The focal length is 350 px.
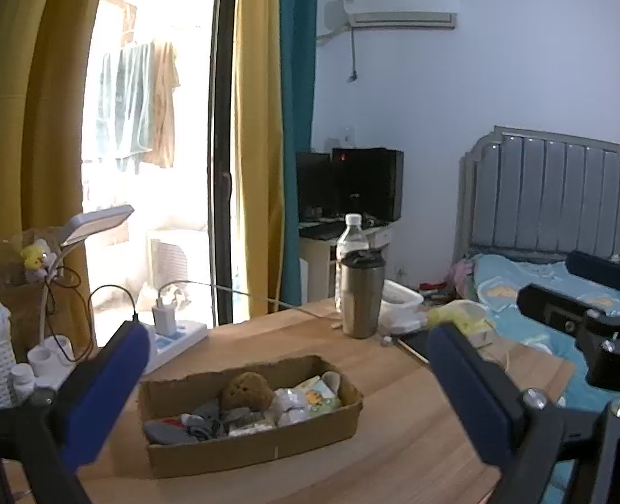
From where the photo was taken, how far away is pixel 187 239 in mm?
1855

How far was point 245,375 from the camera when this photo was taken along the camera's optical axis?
437 mm

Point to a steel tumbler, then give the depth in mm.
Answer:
[363, 293], 655 mm

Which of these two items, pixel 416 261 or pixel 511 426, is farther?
pixel 416 261

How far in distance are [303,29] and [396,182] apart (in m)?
1.07

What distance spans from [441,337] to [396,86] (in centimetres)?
246.4

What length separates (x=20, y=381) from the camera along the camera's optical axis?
0.33 metres

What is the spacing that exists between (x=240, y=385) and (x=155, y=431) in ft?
0.44

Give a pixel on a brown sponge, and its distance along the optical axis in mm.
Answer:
[247, 389], 419 mm

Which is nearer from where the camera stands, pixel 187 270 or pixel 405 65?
pixel 187 270

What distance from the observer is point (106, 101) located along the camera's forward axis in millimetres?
1567

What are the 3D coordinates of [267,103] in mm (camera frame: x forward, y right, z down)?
(1183, -151, -544)

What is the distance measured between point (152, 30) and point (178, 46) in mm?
208

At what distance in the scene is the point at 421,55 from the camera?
81.81 inches

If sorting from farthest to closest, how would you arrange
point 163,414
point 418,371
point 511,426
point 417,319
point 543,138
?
point 543,138, point 417,319, point 418,371, point 163,414, point 511,426

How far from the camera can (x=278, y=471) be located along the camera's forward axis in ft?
1.16

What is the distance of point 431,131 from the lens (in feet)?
7.17

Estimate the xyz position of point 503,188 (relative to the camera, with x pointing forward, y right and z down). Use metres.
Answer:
(2.075, 1.322, -0.404)

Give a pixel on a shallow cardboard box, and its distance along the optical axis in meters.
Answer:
[255, 445], 0.341 meters

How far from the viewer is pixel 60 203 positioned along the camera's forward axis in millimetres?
553
